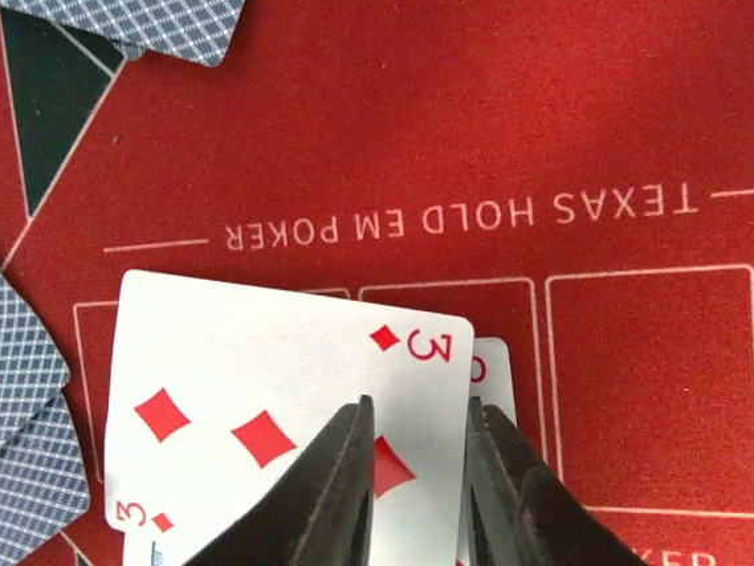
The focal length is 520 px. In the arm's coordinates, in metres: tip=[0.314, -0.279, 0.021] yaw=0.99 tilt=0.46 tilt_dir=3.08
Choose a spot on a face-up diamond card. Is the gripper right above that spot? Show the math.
Face-up diamond card: pixel (490, 386)
Where the gripper would land: (429, 419)
Error right in the picture ≈ 0.011 m
Error up in the picture ≈ 0.006 m
Picture right, in the arm's axes = (cos(yaw), sin(yaw)) = (cos(0.99), sin(0.99)) = (0.549, 0.836)
Picture up, in the arm's axes = (-sin(yaw), cos(yaw)) = (-0.836, 0.549)
Move = error right · picture right + error up · picture up = 0.011 · (0.549, 0.836) + 0.006 · (-0.836, 0.549) = (0.001, 0.012) m
Goal = tip + move = (0.314, -0.279) + (0.001, 0.012) = (0.315, -0.267) m
Distance to move = √(0.001² + 0.012²) = 0.012 m
Lined up (within 0.02 m)? 0.012 < 0.02, so yes
